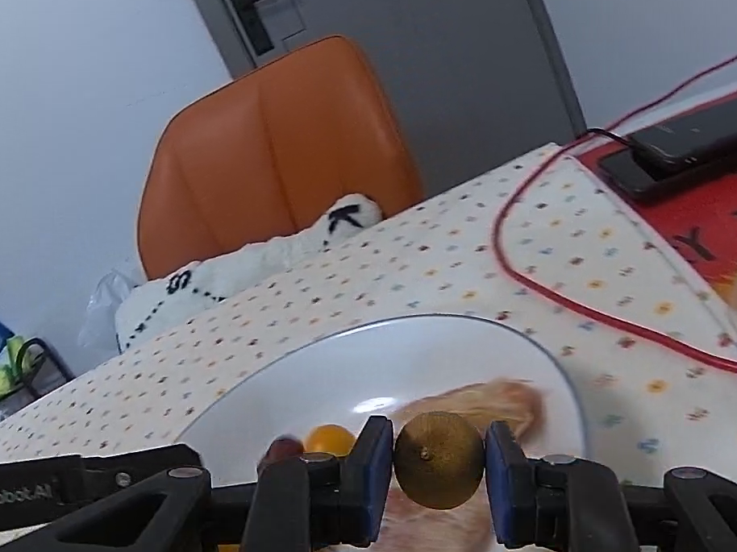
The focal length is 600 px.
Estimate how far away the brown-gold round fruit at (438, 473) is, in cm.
13.3
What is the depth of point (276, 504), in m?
0.079
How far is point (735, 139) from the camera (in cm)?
34.4
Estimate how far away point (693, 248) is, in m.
0.307
